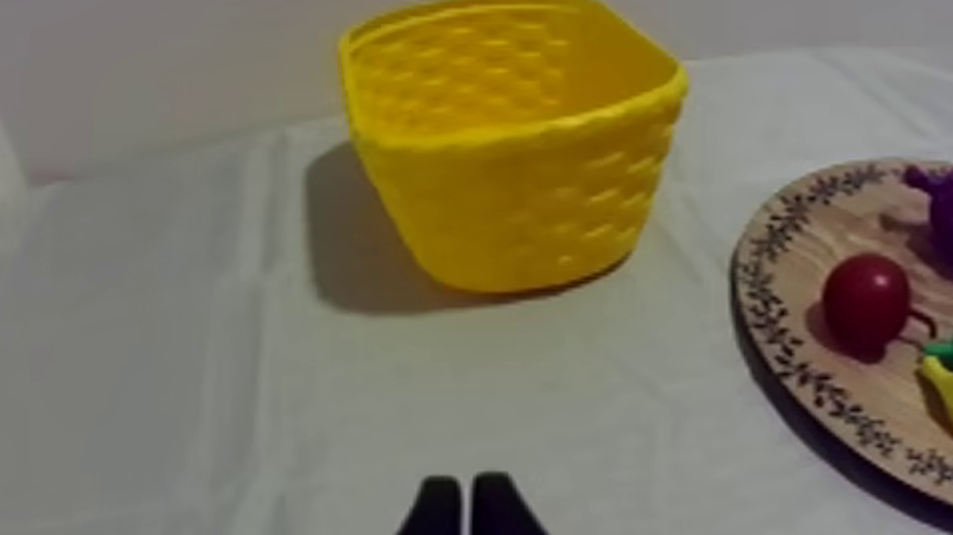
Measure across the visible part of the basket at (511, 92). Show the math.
Real size ≈ 16.9 cm
Edges: (366, 165), (679, 113)
Apparent size = √((679 − 366)² + (165 − 113)²) = 317 px
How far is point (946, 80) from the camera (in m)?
0.608
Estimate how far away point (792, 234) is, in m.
0.444
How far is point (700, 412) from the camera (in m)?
0.366
